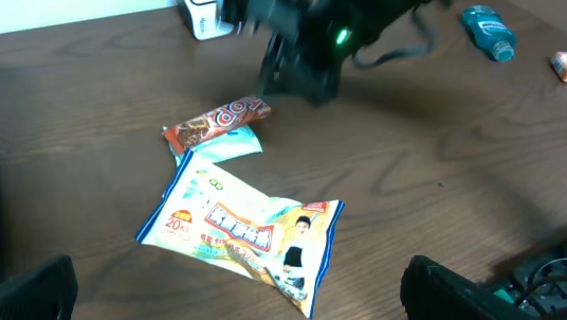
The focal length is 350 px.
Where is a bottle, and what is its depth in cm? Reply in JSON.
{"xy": [493, 37], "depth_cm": 70.6}
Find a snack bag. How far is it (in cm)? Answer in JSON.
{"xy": [260, 235], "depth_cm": 39.7}
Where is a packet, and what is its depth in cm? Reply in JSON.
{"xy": [249, 109], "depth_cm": 55.8}
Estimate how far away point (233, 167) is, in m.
0.497
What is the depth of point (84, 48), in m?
0.650
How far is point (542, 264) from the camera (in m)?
0.407
